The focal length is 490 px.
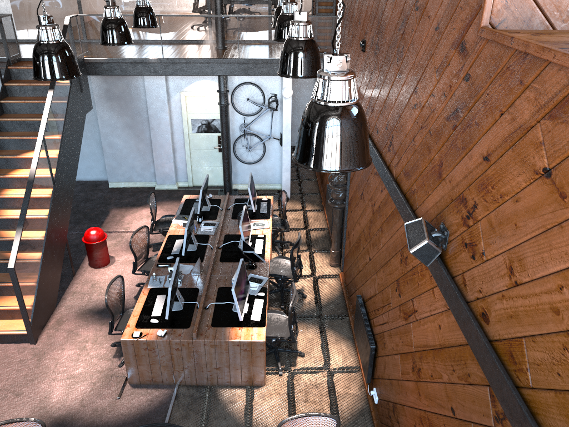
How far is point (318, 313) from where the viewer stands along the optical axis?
7.57 m

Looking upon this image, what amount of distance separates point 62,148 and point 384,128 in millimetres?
5315

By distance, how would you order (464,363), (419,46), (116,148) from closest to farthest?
(464,363) → (419,46) → (116,148)

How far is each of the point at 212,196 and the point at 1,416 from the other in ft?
16.4

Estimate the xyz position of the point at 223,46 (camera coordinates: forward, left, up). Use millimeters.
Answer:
(8891, 1108, 3013)

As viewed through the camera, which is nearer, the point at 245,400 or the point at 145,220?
the point at 245,400

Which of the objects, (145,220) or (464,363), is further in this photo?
(145,220)

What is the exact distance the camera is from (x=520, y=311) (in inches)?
98.3

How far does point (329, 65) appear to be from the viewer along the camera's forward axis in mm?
2499

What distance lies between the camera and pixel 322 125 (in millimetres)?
2515

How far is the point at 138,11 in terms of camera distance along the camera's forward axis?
323 inches

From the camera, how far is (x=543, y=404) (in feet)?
7.51

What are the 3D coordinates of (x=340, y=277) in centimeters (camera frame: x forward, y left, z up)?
(833, -95, -108)

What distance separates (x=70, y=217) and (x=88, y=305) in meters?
3.28

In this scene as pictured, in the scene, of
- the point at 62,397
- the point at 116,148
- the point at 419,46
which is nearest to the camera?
the point at 419,46

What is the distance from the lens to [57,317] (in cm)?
742

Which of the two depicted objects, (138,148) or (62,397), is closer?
(62,397)

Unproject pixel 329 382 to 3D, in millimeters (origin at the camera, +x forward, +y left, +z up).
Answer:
(6334, -575, -2168)

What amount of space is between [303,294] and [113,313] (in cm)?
295

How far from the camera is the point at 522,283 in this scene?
8.17ft

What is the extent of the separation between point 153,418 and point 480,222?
15.1 ft

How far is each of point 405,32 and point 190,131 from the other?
24.2ft

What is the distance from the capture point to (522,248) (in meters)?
2.47
